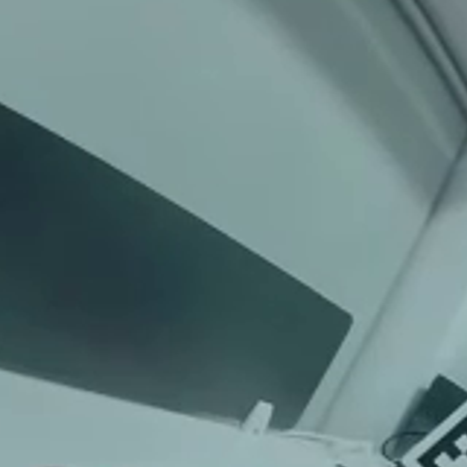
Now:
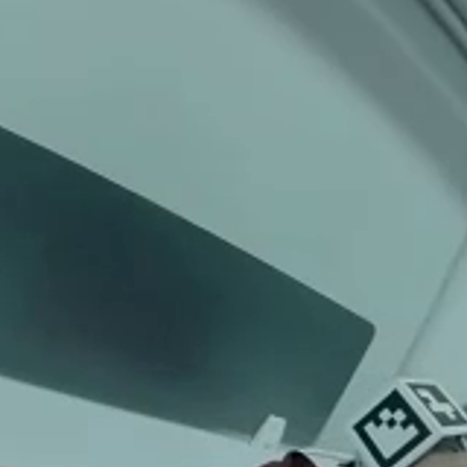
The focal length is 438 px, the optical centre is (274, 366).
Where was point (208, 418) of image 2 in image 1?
[201, 406]
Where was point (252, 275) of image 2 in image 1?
[249, 270]
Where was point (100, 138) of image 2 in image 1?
[87, 124]
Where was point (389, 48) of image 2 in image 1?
[363, 48]
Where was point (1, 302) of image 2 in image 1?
[11, 295]
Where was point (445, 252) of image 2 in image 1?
[401, 243]
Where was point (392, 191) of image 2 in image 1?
[358, 185]
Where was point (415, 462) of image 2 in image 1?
moved
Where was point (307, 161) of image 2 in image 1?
[283, 155]
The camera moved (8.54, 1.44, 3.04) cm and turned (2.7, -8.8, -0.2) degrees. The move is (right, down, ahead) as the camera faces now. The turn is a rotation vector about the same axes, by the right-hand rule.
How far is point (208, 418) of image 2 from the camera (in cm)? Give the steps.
In image 1: (201, 406)
Lens distortion: small
Without the rotation = (201, 406) rotated by (-2.7, 8.8, 0.2) degrees = (269, 426)
Parallax in x = 269 - 208 = 61 px
Pixels from centre = 269 - 274 = -5 px
Depth = (focal length × move right - pixels from centre × move ahead) / parallax = (438 × 8.54 - (-5) × 3.04) / 61 = (3740.52 - (-15.2)) / 61 = 3755.72 / 61 = 61.6 cm
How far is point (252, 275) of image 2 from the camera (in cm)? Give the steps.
In image 1: (249, 270)
Lens distortion: small
Without the rotation = (249, 270) rotated by (-2.7, 8.8, 0.2) degrees = (317, 291)
Parallax in x = 317 - 252 = 65 px
Pixels from centre = 317 - 274 = 43 px
Depth = (focal length × move right - pixels from centre × move ahead) / parallax = (438 × 8.54 - 43 × 3.04) / 65 = (3740.52 - 130.72) / 65 = 3609.8 / 65 = 55.5 cm
